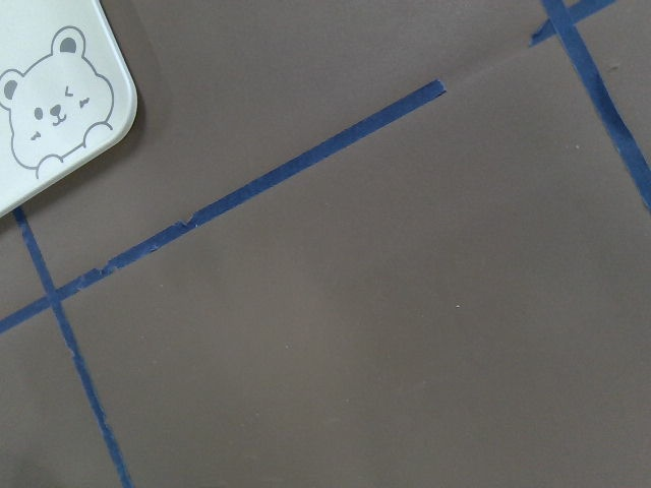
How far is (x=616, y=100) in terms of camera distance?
25.8 centimetres

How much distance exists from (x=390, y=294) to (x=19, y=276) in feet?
0.966

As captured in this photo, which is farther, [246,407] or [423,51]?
[246,407]

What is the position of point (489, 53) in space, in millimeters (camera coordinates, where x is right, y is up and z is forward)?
(95, 111, 274)

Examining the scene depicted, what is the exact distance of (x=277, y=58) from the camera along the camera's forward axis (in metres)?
0.310

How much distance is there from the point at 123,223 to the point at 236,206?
91 millimetres

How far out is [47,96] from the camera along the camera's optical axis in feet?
1.174

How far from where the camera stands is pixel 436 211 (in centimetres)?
28.6

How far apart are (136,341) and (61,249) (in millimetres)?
94

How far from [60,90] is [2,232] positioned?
12.4cm

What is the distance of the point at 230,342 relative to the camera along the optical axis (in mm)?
326

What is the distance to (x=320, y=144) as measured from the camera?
0.996 ft

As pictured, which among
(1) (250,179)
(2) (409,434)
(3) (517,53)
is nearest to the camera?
(3) (517,53)

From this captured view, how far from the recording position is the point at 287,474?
31.7 centimetres

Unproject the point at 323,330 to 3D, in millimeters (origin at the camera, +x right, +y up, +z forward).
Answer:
(-2, -58, 307)

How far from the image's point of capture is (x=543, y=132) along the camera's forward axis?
26.8cm

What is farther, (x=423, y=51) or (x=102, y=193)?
(x=102, y=193)

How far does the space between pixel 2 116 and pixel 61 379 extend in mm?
213

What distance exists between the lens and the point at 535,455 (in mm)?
275

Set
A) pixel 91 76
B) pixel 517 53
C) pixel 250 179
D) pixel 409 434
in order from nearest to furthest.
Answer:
pixel 517 53 < pixel 409 434 < pixel 250 179 < pixel 91 76

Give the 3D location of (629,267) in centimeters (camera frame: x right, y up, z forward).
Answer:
(16.7, -1.4, 25.9)

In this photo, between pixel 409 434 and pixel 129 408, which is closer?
pixel 409 434

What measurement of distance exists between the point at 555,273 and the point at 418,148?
0.354ft
